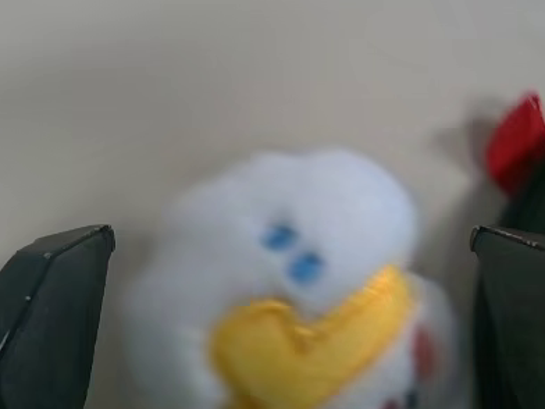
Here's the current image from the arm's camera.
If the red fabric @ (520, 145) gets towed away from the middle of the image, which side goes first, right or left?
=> right
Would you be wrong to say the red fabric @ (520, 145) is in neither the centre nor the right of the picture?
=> yes
